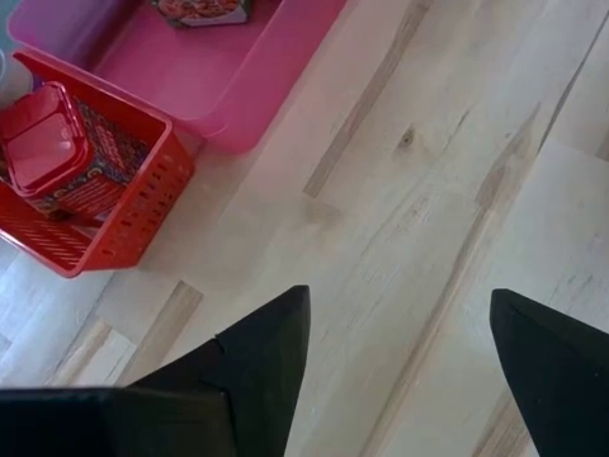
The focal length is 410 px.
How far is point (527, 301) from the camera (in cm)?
9.5
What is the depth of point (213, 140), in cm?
27.4
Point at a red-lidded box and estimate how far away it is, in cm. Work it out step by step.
Location: (74, 156)
Endpoints: (28, 201), (91, 111)
Size in pixels = √((91 − 28)² + (201 − 111)²) = 110 px
Real size ≈ 6.7 cm
Distance from the camera = focal length × real size ÷ size in pixels = 410 × 6.7 ÷ 110 = 25.0 cm
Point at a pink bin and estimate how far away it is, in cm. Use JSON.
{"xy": [215, 74], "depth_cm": 32.9}
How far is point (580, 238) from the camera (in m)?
0.256
